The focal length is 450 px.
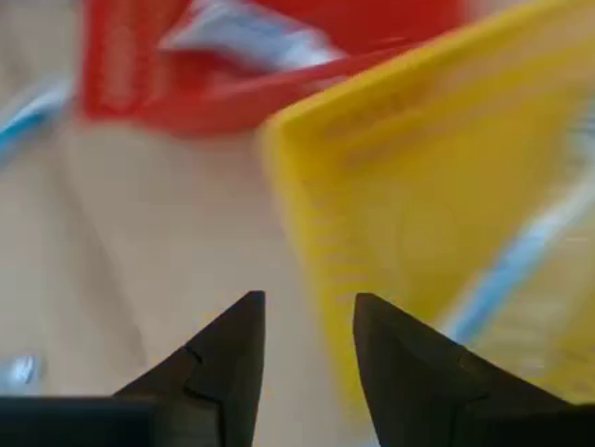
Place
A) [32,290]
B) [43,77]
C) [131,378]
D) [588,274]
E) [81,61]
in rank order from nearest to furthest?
[588,274] < [81,61] < [131,378] < [32,290] < [43,77]

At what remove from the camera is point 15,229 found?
0.254 m

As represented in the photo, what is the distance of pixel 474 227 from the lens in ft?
0.581

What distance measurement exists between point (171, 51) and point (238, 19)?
0.044 meters

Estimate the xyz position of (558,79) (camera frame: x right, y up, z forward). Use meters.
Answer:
(0.096, 0.053, 0.169)

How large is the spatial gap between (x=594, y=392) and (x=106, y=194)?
23.3 cm

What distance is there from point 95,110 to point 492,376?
17.3 cm

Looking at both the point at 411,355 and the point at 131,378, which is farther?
the point at 131,378

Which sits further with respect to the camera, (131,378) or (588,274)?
(131,378)

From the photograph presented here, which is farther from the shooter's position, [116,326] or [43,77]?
[43,77]

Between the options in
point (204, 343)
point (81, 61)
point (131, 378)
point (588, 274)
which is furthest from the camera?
point (131, 378)

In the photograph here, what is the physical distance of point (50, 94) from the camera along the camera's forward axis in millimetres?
257

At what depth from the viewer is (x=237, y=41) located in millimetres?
206

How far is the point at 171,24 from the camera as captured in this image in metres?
0.232

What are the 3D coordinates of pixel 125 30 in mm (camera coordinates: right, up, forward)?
(-80, 89, 204)

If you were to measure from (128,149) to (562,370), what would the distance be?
221 mm

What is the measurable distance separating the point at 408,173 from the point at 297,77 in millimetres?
60

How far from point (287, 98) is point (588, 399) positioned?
0.154 meters

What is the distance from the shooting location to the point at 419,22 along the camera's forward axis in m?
0.197

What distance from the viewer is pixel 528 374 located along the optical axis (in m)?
0.162

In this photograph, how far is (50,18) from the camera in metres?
0.276

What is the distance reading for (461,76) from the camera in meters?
0.152

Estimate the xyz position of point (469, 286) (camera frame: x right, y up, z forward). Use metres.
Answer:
(0.066, -0.024, 0.174)
